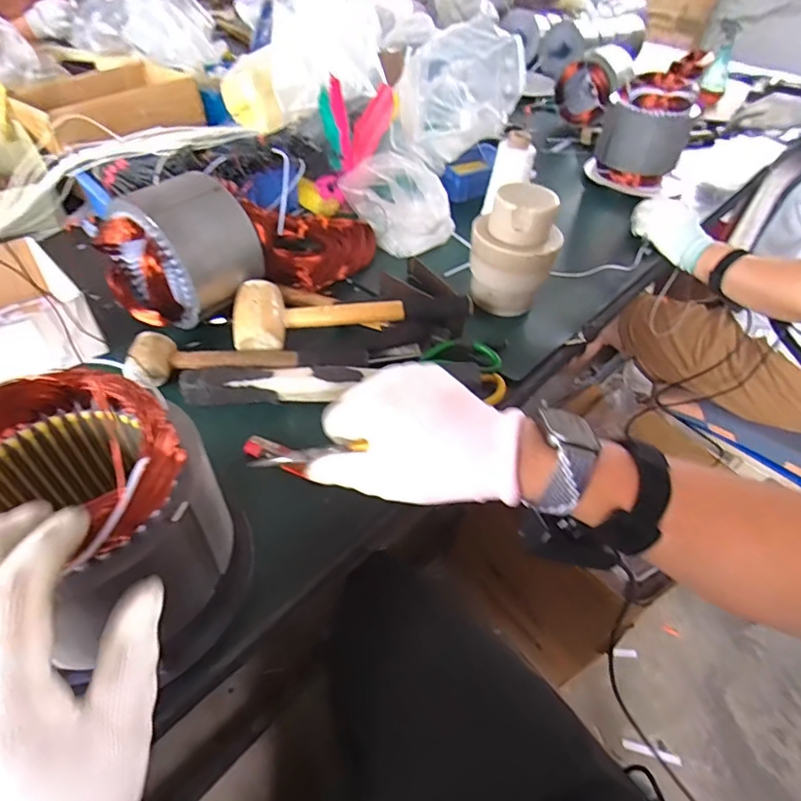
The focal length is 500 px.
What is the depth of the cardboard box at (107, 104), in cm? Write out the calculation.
Opposite edges: (24, 118), (199, 88)
Real size: about 30.3 cm
Size in the image = sqrt((199 - 24)^2 + (118 - 88)^2) = 178 px
Depth = focal length * real size / size in the image = 500 * 30.3 / 178 = 85.1 cm
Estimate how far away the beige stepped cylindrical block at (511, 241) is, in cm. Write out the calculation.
Opposite edges: (540, 185), (484, 310)
Real size: about 17.8 cm
Size in the image = sqrt((540 - 484)^2 + (310 - 185)^2) = 137 px
Depth = focal length * real size / size in the image = 500 * 17.8 / 137 = 65.0 cm
